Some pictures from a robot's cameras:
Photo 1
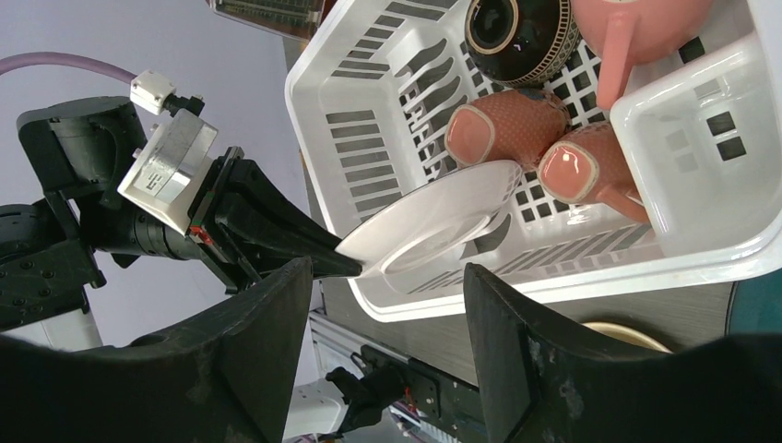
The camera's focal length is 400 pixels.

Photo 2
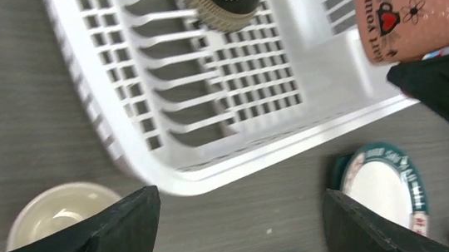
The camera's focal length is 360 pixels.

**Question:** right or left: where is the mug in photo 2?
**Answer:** Right

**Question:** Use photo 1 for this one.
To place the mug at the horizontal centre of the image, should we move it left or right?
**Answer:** Left

